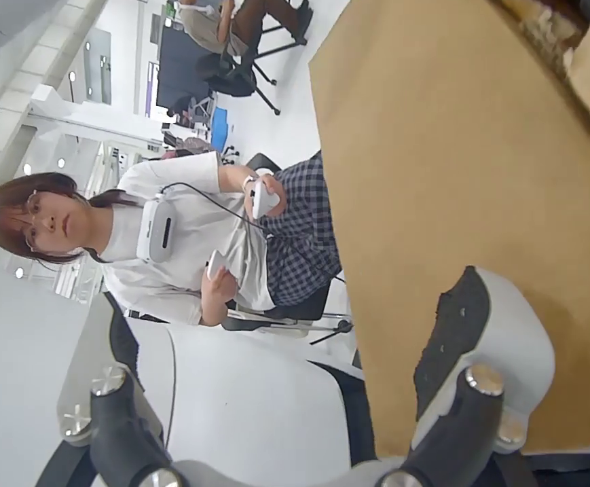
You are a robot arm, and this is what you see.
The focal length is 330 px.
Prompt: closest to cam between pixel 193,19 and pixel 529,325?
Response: Pixel 529,325

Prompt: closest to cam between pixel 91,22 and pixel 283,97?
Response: Pixel 283,97

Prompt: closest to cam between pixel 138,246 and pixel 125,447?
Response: Pixel 125,447

